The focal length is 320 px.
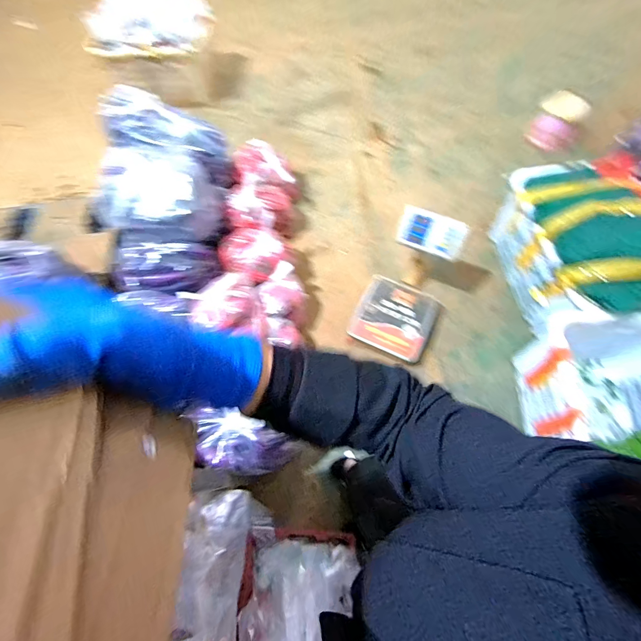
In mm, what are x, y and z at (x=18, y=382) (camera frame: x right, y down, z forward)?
(-118, 24, 124)

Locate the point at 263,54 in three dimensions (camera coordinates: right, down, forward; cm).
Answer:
(-38.3, -178.0, 212.4)

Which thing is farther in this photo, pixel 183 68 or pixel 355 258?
pixel 183 68

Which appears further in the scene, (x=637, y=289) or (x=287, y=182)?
(x=287, y=182)

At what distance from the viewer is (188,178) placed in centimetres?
122.9

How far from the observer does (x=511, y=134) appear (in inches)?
70.63

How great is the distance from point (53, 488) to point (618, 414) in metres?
1.634

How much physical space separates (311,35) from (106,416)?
8.875 ft

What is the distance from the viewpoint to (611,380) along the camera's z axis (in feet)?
4.079

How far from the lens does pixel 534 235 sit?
46.92 inches

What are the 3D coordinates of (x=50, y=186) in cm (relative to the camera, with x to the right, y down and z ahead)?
(-157.6, -78.1, 185.5)

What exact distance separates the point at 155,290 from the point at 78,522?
131.2 centimetres

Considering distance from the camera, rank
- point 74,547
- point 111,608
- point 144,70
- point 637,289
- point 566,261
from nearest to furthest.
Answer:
point 74,547
point 111,608
point 637,289
point 566,261
point 144,70

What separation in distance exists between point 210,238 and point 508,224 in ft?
4.119

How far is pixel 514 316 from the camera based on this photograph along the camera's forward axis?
1.401 m

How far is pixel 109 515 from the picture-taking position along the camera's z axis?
0.162 meters

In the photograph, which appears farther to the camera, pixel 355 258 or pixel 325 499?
pixel 355 258

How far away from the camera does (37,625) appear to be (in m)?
0.106

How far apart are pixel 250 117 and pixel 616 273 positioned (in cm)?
211.2

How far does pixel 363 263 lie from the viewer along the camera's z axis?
1.495 m

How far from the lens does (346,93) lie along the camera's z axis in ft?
6.313

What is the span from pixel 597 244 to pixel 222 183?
1.483 metres

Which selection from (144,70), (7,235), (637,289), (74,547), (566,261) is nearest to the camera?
(74,547)
